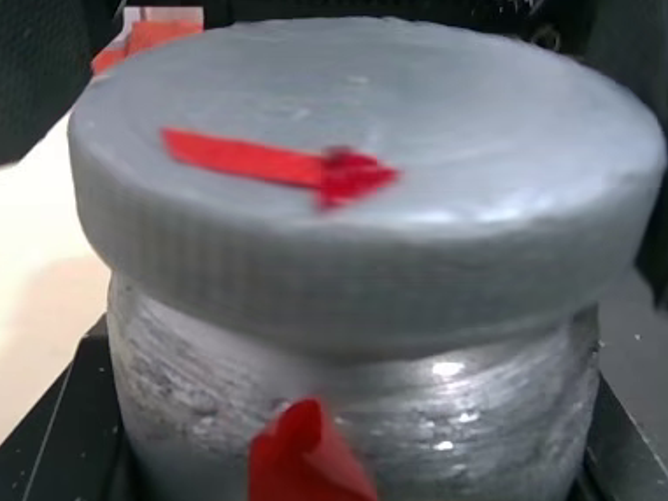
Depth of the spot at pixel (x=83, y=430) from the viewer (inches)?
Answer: 2.5 inches
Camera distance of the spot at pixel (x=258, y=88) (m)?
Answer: 0.063 meters
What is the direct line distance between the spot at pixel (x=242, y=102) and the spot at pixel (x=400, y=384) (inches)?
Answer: 1.1 inches
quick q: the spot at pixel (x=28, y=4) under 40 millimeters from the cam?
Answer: no
